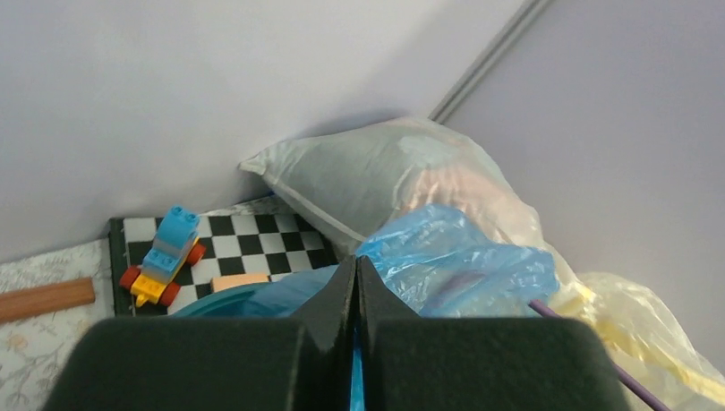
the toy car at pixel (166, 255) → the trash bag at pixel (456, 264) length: 0.382 m
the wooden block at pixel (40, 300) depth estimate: 0.423 m
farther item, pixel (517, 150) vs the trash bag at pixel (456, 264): Pixel (517, 150)
